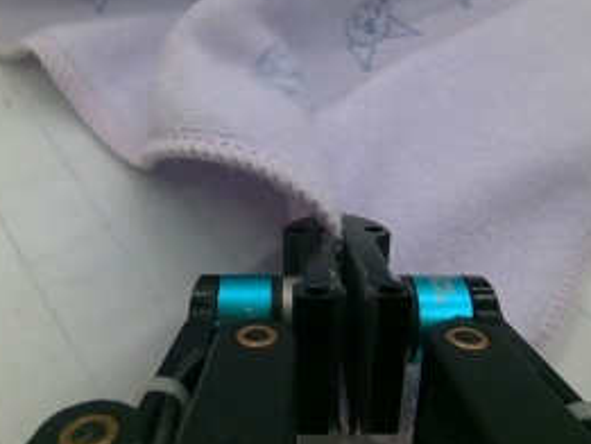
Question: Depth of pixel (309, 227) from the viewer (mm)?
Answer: 98 mm

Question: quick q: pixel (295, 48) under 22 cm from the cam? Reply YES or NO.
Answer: YES

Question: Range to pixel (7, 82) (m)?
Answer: 0.141 m

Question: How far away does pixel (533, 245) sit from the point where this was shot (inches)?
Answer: 4.7 in

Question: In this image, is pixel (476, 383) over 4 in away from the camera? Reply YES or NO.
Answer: NO

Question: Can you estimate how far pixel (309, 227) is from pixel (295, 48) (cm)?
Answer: 8.0 cm

